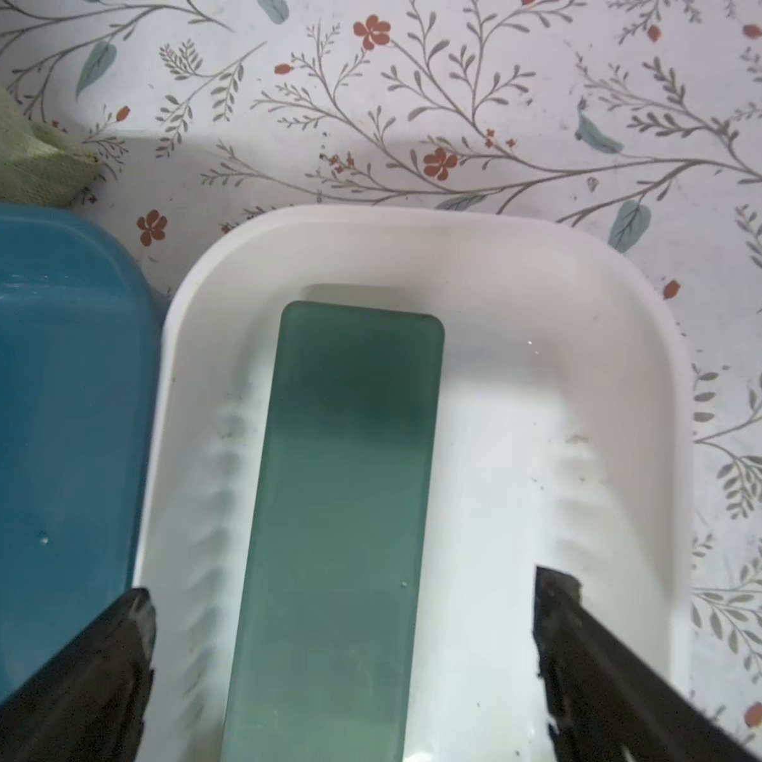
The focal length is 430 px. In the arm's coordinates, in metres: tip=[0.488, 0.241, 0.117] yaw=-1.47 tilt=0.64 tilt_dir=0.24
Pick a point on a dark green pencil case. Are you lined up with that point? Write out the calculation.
Dark green pencil case: pixel (334, 515)
Going straight down, the gripper lands at: (365, 546)
Error right in the picture ≈ -0.012 m
Error up in the picture ≈ 0.011 m
Picture right, in the arm's axes = (cos(yaw), sin(yaw)) = (cos(-1.47), sin(-1.47)) = (0.101, -0.995)
Picture up, in the arm's axes = (-sin(yaw), cos(yaw)) = (0.995, 0.101)
Move = error right * picture right + error up * picture up = -0.012 * (0.101, -0.995) + 0.011 * (0.995, 0.101) = (0.010, 0.013) m
New position = tip + move = (0.488, 0.241) + (0.010, 0.013) = (0.498, 0.254) m
Distance to move = sqrt(0.010^2 + 0.013^2) = 0.016 m
Lined up (within 0.02 m)? 0.016 < 0.02, so yes
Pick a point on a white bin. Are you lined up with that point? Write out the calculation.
White bin: pixel (616, 395)
Going straight down, the gripper lands at: (365, 546)
Error right in the picture ≈ 0.092 m
Error up in the picture ≈ 0.053 m
Picture right, in the arm's axes = (cos(yaw), sin(yaw)) = (cos(-1.47), sin(-1.47)) = (0.101, -0.995)
Picture up, in the arm's axes = (-sin(yaw), cos(yaw)) = (0.995, 0.101)
Move = error right * picture right + error up * picture up = 0.092 * (0.101, -0.995) + 0.053 * (0.995, 0.101) = (0.062, -0.086) m
New position = tip + move = (0.488, 0.241) + (0.062, -0.086) = (0.550, 0.155) m
Distance to move = sqrt(0.062^2 + (-0.086)^2) = 0.106 m
Lined up (within 0.02 m)? 0.106 >= 0.02, so no
